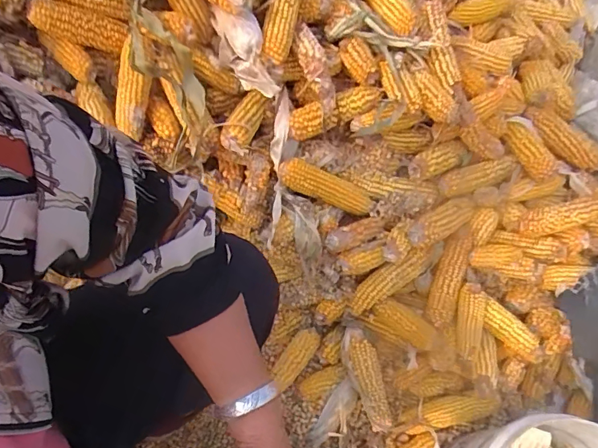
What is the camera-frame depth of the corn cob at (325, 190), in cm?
78.5
